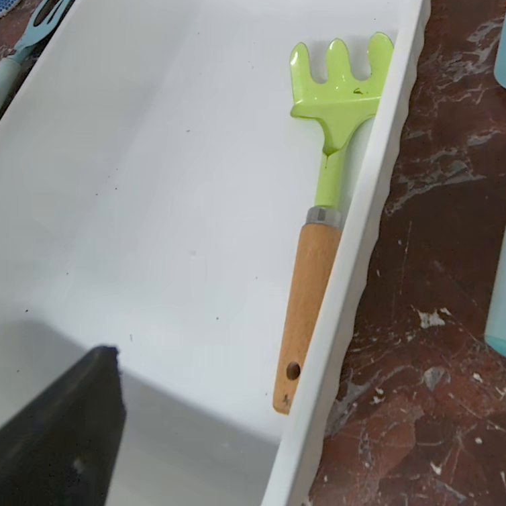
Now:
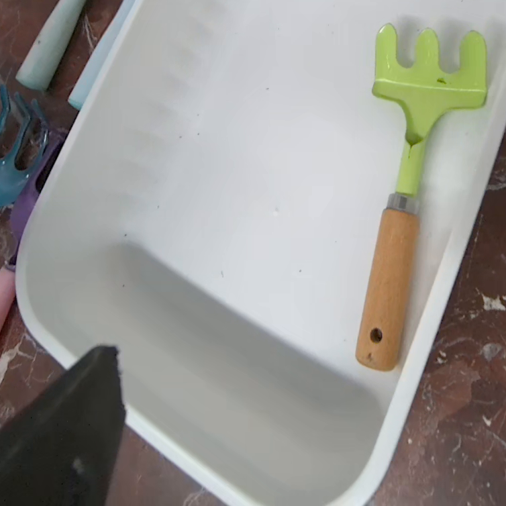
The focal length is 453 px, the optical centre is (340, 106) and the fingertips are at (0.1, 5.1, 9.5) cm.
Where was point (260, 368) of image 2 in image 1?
[164, 444]
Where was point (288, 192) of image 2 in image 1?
[204, 231]
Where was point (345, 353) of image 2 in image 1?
[263, 404]
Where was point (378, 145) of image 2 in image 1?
[296, 165]
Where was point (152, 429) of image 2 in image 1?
out of view
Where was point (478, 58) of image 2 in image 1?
[386, 59]
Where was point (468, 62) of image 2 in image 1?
[378, 66]
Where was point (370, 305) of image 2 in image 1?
[287, 336]
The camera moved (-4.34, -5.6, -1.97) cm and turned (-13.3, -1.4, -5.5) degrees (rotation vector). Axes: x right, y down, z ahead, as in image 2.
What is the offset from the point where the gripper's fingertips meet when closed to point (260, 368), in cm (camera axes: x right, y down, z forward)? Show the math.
Match in image 1: (164, 444)
Lens distortion: small
With the camera's turn undone = (164, 444) rotated by (13.3, 1.4, 5.5) degrees = (175, 286)
Disparity in x = 175 - 260 = -85 px
Pixels from centre = 175 - 340 = -165 px
Depth = (focal length * move right - pixels from centre * move ahead) / disparity = (453 * (-4.34) - (-165) * (-1.97)) / (-85) = (-1966.02 - 325.05) / (-85) = -2291.07 / (-85) = 27.0 cm
Right of the camera ~ -4.8 cm
Down from the camera ~ 14.5 cm
From the fingertips = (right, down, depth) - fingertips = (-4.8, 14.5, 27.0) - (0.1, 5.1, 9.5) = (-4.9, 9.4, 17.5) cm
Between the fingers? no
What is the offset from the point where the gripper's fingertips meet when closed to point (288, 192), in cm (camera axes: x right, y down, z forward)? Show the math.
Match in image 1: (204, 231)
Lens distortion: small
With the camera's turn undone = (204, 231) rotated by (13.3, 1.4, 5.5) degrees = (214, 110)
Disparity in y = 110 - 192 = -82 px
Pixels from centre = 110 - 106 = 4 px
Depth = (focal length * move down - pixels from centre * move ahead) / disparity = (453 * (-5.6) - 4 * (-1.97)) / (-82) = (-2536.8 - (-7.88)) / (-82) = -2528.92 / (-82) = 30.8 cm
Right of the camera ~ -3.5 cm
Down from the camera ~ 5.4 cm
From the fingertips = (right, down, depth) - fingertips = (-3.5, 5.4, 30.8) - (0.1, 5.1, 9.5) = (-3.6, 0.3, 21.3) cm
Between the fingers? no
